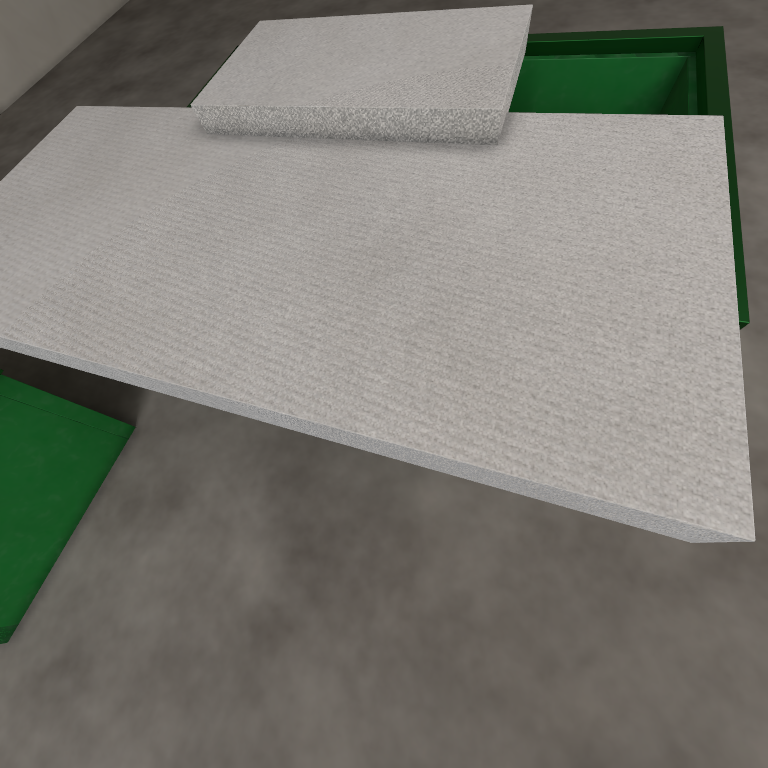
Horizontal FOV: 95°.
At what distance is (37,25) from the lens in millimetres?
2546

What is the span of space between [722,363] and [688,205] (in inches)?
10.44

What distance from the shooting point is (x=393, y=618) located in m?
0.87

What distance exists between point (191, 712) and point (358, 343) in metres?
1.02

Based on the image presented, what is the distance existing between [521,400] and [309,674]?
869 millimetres

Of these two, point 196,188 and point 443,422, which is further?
point 196,188

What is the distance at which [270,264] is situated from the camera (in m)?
0.60

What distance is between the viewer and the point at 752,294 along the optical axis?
108.1 cm

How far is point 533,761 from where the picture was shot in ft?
2.40

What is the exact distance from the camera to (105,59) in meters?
2.59

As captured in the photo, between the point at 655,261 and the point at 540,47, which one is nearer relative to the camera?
the point at 655,261

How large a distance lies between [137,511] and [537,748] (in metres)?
1.20

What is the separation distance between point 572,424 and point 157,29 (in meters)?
4.05

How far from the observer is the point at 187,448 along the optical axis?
3.789ft

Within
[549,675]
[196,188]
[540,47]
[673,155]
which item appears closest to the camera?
[673,155]

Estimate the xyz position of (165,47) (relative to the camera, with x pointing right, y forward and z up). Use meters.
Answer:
(-1.559, 2.519, 2.402)

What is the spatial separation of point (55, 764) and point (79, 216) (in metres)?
1.29

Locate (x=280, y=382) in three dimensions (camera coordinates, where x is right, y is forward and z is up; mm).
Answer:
(-147, 501, 2)

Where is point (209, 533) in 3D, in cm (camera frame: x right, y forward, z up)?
(-50.8, 102.8, -43.6)

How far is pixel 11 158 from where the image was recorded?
85.58 inches

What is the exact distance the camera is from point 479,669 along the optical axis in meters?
0.81

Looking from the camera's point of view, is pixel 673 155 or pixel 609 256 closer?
pixel 609 256

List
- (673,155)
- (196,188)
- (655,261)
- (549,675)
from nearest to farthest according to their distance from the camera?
(655,261) < (673,155) < (196,188) < (549,675)
